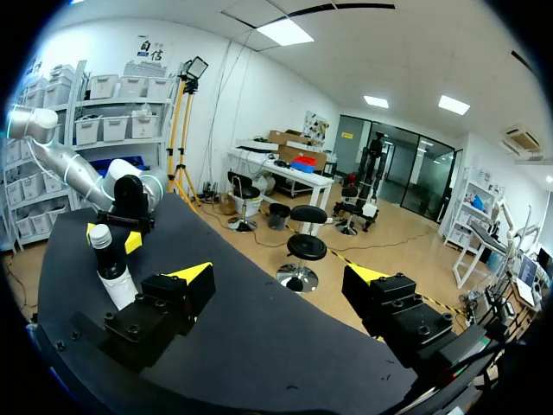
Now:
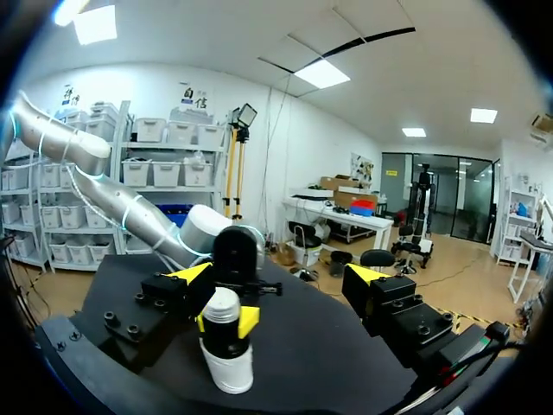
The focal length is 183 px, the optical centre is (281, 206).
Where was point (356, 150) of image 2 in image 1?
[312, 109]
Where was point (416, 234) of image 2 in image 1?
[361, 198]
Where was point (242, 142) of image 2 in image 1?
[190, 93]
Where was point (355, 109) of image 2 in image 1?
[316, 69]
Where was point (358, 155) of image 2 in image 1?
[313, 113]
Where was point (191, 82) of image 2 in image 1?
[149, 35]
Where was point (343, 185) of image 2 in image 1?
[292, 140]
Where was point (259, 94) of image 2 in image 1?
[217, 47]
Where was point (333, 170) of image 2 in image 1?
[285, 125]
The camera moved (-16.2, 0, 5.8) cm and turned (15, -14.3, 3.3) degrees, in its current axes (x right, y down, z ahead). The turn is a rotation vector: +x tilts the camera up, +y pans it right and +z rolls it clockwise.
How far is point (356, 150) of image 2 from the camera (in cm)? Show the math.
Match in image 1: (312, 109)
Lens distortion: too large to triangulate
Estimated depth ≈ 366.3 cm
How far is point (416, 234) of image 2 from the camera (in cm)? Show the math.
Match in image 1: (361, 198)
Lens distortion: too large to triangulate
Estimated depth ≈ 214.1 cm
